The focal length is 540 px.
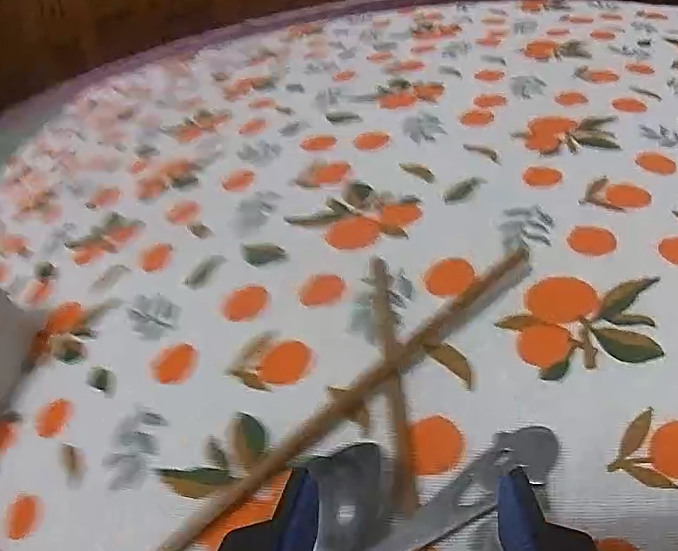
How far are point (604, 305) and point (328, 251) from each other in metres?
0.121

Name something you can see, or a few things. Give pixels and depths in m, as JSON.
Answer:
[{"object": "spoon handle", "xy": [411, 540], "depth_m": 0.136}]

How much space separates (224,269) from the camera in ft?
0.837

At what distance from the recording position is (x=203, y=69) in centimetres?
54.3

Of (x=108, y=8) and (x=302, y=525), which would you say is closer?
(x=302, y=525)

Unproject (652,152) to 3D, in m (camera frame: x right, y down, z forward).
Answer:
(0.160, -0.070, 0.242)

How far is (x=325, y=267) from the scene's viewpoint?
0.772ft

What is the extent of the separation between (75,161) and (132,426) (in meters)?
0.355

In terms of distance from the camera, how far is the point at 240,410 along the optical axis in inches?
7.47

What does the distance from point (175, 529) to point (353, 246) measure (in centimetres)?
14.0

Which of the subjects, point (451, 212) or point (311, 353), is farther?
point (451, 212)

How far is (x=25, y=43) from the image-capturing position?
1444 millimetres

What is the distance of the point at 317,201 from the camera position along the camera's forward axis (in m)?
0.277

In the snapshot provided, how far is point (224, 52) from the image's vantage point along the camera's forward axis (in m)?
0.573

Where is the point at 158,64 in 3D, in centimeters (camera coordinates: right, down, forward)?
(-23.8, -27.8, 63.6)

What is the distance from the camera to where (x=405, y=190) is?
0.263 m

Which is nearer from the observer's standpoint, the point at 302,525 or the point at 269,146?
the point at 302,525

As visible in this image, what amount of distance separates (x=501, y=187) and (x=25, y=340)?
0.840 ft
